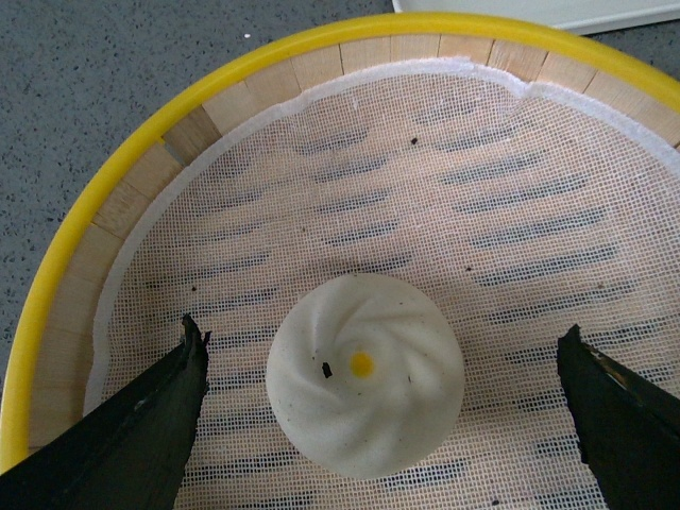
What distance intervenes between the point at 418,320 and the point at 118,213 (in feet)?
0.334

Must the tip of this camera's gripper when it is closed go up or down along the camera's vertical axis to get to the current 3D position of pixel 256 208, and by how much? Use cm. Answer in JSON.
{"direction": "up", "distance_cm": 4.1}

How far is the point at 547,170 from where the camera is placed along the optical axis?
0.151m

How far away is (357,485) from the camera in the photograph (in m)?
0.127

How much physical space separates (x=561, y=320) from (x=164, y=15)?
252mm

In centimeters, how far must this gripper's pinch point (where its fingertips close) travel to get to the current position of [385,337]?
0.7

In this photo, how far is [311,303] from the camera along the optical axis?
119 mm

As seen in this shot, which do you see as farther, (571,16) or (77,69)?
(77,69)

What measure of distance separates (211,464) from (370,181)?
0.364 ft

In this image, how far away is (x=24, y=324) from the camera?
0.387 feet

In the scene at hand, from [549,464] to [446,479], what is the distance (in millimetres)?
30

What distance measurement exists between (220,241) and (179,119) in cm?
4.5

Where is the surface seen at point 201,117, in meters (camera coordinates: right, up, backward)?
(-0.047, 0.049, -0.144)

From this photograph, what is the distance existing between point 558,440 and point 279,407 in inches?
3.25

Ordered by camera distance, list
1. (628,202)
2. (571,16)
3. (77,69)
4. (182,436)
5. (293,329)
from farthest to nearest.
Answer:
1. (77,69)
2. (571,16)
3. (628,202)
4. (293,329)
5. (182,436)

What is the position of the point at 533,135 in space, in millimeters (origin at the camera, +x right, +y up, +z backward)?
(70, 45, -152)

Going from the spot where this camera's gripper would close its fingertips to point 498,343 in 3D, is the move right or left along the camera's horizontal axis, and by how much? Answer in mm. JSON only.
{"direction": "right", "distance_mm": 42}

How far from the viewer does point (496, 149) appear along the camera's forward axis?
0.156 metres

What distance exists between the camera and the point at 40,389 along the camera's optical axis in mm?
117

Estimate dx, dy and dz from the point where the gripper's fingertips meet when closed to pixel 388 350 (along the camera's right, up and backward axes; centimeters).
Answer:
(0.3, -0.1, -0.4)

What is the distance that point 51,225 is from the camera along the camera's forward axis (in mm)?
202

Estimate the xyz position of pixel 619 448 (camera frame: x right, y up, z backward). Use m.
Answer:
(0.053, -0.035, -0.079)

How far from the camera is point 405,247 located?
150 millimetres

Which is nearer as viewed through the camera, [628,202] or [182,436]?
[182,436]

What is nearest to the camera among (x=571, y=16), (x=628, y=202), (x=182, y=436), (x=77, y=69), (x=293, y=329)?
(x=182, y=436)

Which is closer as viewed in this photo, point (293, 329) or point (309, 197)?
point (293, 329)

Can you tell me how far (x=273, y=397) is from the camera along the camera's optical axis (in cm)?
11.5
